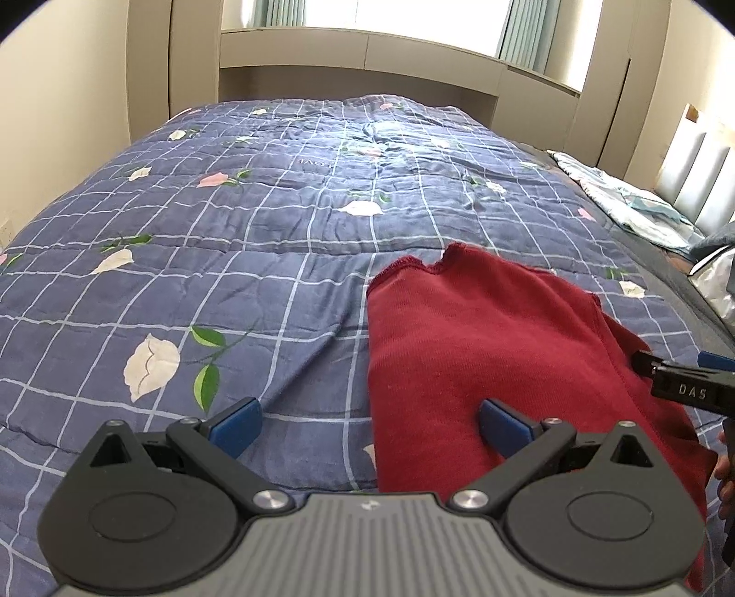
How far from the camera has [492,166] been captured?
595 millimetres

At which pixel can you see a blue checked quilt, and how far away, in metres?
[257, 220], 0.342 metres

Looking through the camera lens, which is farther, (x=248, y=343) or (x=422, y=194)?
(x=422, y=194)

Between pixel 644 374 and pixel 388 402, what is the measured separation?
0.210 m

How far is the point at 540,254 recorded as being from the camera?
0.356 meters

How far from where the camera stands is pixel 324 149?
561 mm

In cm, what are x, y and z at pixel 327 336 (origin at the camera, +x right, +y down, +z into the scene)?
(-3.1, 1.4, 23.2)

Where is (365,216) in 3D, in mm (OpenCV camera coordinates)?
(-7, -113, 372)

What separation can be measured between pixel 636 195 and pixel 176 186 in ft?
3.828

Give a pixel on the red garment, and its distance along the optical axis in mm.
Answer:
(483, 340), 173 mm

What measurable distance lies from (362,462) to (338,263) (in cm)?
18.1

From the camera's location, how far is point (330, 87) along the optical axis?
1410mm

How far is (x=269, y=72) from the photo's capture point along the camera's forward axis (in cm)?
135.5

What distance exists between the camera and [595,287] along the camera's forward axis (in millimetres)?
326

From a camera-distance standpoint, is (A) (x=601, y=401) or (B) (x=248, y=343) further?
(B) (x=248, y=343)

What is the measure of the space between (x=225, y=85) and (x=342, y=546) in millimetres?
1819

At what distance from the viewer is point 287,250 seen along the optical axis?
1.021ft

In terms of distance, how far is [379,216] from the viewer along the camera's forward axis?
373 millimetres

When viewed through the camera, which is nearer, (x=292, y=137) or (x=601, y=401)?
(x=601, y=401)
